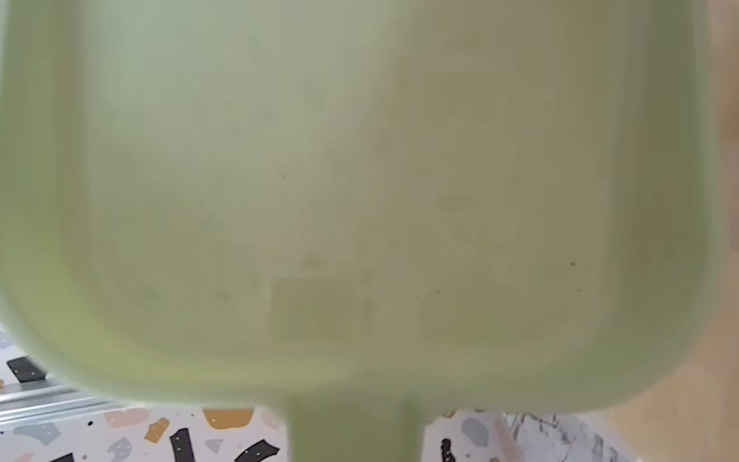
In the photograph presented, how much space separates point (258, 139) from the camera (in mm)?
113

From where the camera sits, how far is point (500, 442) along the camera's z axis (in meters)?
0.705

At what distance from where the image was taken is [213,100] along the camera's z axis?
4.46 inches

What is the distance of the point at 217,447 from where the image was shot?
627 mm

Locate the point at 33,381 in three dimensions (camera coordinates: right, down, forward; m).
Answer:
(-0.371, 0.156, 0.593)

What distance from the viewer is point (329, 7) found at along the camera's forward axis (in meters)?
0.119

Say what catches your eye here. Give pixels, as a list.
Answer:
- pale green dustpan [337, 99]

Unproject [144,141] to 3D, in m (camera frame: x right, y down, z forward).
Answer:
(-0.045, -0.016, 0.110)

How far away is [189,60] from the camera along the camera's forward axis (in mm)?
114

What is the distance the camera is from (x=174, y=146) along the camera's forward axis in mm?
111

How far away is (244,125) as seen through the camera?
0.371 ft
